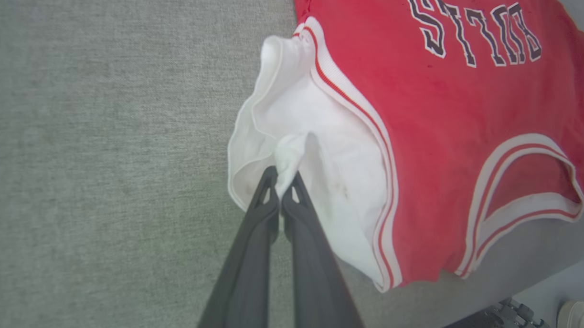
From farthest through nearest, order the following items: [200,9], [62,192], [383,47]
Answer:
[383,47] > [200,9] > [62,192]

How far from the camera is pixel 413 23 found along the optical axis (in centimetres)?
17.3

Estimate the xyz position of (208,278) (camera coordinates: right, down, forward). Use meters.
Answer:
(-0.042, 0.058, 0.118)

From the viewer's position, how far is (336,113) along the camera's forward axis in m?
0.142

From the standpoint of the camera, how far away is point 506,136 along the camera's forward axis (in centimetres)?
17.7

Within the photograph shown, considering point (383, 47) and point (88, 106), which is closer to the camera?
point (88, 106)

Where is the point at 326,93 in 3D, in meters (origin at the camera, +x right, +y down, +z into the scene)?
(0.021, -0.043, 0.142)

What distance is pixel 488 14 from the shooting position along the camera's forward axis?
203 millimetres

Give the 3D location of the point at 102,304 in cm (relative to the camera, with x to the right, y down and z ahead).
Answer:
(-8.7, 6.5, 10.4)

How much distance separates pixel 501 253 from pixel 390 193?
0.389 feet

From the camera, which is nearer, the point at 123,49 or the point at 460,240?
the point at 123,49

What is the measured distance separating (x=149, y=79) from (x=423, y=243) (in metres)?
0.181

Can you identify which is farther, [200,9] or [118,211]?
[200,9]

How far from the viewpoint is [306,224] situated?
7.3cm

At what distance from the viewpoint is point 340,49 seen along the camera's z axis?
148mm

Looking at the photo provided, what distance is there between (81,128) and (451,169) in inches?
8.46

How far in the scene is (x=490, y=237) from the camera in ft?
0.544

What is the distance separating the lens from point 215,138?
4.91 inches

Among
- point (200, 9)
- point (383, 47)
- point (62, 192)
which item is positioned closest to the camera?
point (62, 192)

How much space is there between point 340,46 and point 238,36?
64 millimetres

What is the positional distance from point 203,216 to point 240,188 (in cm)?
2.4

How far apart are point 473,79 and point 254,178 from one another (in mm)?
186

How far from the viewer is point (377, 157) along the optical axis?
14.3 cm
